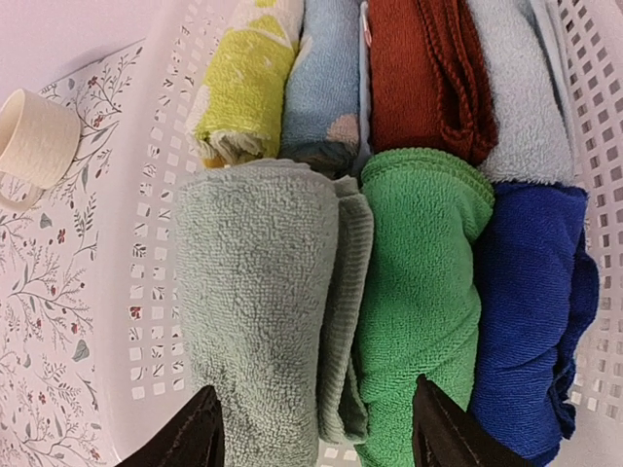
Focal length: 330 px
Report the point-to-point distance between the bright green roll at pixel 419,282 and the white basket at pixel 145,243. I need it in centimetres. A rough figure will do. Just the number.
13
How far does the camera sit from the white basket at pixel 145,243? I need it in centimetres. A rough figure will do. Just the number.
15
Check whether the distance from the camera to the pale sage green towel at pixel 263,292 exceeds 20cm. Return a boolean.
False
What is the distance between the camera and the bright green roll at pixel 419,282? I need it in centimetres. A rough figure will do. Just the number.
13
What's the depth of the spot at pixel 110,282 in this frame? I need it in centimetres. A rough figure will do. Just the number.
13
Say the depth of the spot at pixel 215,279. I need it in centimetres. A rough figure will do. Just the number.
12
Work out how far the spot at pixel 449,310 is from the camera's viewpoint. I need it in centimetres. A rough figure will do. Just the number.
12
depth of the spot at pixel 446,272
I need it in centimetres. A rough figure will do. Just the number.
12
